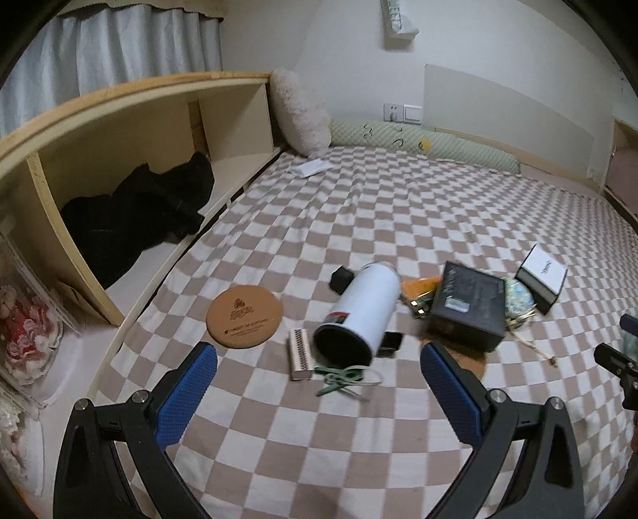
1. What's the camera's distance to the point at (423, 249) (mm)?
411 millimetres
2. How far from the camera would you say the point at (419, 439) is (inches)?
7.4 inches
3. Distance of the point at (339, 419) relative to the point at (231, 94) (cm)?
86.0 centimetres
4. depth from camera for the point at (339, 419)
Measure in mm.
209 millimetres
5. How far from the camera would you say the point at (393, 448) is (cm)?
18.3 centimetres
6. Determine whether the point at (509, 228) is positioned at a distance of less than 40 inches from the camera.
Yep
